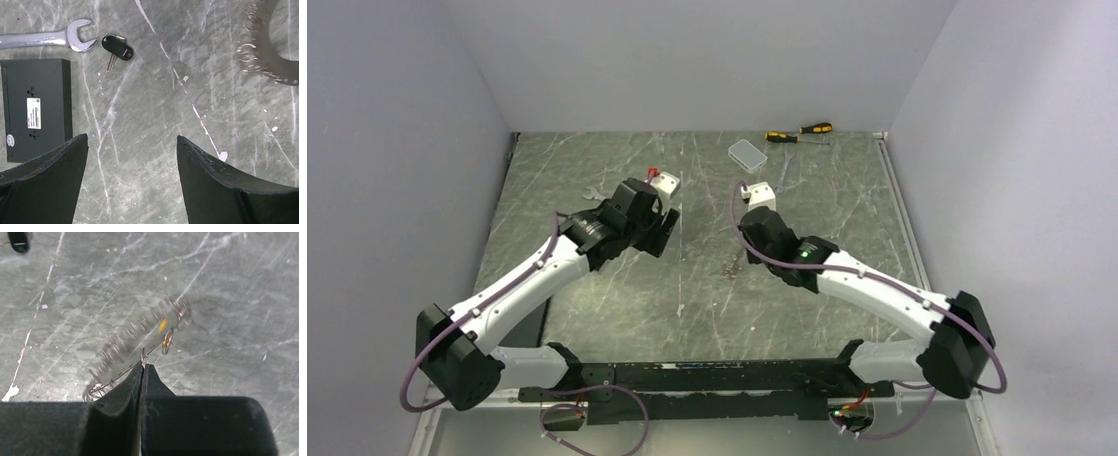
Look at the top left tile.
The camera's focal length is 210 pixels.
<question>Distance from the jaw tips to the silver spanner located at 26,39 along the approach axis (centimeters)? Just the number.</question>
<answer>21.1</answer>
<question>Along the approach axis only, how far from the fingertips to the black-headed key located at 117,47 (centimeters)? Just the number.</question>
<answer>18.4</answer>
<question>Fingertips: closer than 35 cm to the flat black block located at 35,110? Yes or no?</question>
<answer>Yes.</answer>
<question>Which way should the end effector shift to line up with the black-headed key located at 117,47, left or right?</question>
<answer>left</answer>
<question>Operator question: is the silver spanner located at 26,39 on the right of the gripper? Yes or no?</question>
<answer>No.</answer>
